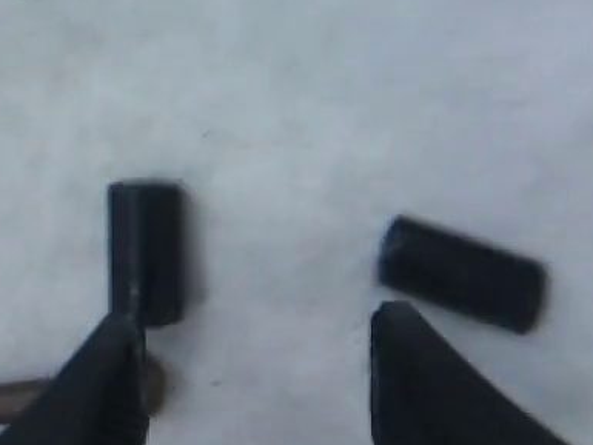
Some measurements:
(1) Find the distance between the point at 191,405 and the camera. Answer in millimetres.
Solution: 192 millimetres
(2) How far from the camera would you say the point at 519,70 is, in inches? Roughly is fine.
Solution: 7 inches
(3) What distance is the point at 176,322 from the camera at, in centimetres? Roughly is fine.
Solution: 19 centimetres
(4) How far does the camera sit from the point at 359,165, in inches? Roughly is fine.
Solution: 7 inches
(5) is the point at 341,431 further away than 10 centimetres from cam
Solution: yes
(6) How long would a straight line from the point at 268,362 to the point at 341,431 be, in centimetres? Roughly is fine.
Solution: 2 centimetres
